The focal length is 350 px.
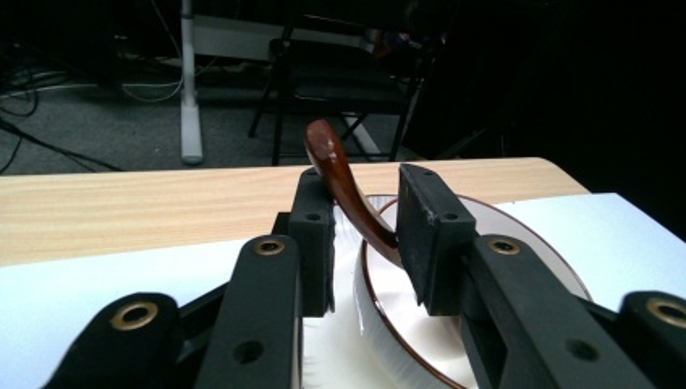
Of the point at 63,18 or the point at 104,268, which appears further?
the point at 63,18

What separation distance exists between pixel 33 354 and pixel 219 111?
1.499 meters

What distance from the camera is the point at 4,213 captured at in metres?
0.233

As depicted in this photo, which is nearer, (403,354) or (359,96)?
(403,354)

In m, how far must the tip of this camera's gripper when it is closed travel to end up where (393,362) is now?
0.071

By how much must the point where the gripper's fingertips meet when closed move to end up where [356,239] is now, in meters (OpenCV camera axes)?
(0.000, 0.029, 0.132)

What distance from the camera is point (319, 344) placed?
184 millimetres

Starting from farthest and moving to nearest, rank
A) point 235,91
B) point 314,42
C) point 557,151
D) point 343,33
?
point 235,91
point 343,33
point 314,42
point 557,151

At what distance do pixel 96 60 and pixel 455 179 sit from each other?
1.428m

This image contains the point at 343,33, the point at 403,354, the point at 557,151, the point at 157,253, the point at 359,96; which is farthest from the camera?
the point at 343,33

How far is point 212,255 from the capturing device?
0.224m

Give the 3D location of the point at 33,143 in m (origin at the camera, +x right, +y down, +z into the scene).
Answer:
(-1.023, -0.169, 1.150)

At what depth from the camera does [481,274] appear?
0.068 metres

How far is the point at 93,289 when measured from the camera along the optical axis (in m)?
0.189

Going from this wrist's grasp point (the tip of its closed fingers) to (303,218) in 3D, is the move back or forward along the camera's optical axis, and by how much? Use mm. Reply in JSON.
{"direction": "back", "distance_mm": 31}

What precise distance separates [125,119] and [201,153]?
14.99 inches

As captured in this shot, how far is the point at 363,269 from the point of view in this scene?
0.489 feet

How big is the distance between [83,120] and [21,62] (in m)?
0.413

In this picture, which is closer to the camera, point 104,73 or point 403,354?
point 403,354

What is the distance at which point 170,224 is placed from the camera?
0.259 meters

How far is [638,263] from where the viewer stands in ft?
1.088

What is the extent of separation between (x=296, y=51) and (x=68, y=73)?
1058 mm

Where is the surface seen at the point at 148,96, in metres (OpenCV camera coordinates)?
(-0.835, -0.420, 1.493)

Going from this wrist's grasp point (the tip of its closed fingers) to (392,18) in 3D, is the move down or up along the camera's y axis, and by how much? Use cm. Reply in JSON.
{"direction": "up", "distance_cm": 46.2}

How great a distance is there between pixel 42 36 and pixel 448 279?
5.518 ft

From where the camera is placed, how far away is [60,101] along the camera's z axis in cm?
133.1

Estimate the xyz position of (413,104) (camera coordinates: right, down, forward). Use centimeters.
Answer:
(32.0, -41.0, 159.9)
